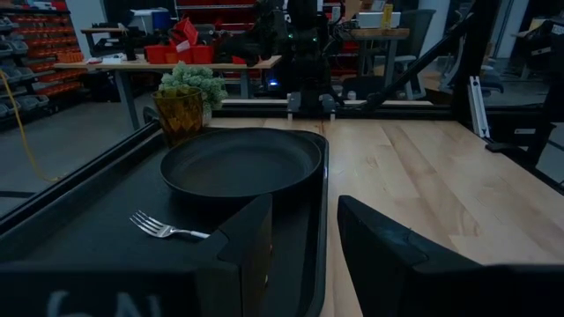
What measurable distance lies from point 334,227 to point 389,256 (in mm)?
288

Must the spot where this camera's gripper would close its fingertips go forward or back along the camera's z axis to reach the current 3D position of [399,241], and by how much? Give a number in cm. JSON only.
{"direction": "back", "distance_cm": 4.0}

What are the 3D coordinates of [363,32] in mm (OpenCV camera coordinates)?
(561, -916, 2010)

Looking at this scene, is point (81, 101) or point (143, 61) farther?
point (81, 101)

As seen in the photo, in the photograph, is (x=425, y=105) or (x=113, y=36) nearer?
(x=425, y=105)

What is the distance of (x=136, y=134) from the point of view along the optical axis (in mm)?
605

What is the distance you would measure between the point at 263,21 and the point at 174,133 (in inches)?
10.76

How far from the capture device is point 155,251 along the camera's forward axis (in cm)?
31.5

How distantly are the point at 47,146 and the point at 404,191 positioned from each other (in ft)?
11.669

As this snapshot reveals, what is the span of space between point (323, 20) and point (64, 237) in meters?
0.611

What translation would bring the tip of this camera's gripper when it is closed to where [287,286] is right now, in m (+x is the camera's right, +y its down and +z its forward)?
(-0.007, 0.100, 0.160)

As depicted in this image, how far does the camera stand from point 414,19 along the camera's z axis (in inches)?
82.67

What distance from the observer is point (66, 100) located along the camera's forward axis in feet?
13.821

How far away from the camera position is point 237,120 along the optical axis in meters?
0.728

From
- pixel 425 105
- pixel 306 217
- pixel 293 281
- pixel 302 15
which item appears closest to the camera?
pixel 293 281

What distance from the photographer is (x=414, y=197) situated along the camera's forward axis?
40.5 centimetres

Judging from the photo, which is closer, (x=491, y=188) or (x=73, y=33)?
(x=491, y=188)

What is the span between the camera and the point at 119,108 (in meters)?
4.075

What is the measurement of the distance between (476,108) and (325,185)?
456 mm

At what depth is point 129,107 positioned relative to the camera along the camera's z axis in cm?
279.3

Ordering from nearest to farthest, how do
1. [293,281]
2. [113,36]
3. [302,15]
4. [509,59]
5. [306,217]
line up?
[293,281] < [306,217] < [302,15] < [113,36] < [509,59]

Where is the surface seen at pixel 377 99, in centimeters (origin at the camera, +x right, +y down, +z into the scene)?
(23.9, -15.7, 72.8)

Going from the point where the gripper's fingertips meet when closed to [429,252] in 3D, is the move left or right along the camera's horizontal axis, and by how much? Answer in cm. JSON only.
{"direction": "right", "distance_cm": 2.3}

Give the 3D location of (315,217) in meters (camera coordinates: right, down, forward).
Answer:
(0.039, 0.071, 0.365)

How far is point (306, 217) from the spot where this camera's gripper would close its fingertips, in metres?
0.262

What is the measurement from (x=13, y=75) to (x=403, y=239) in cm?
500.4

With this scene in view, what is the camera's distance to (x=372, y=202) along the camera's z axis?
1.298 feet
